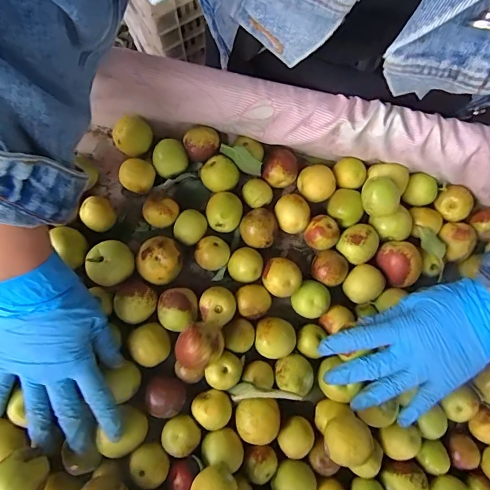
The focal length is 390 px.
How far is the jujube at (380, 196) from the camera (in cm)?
38.0
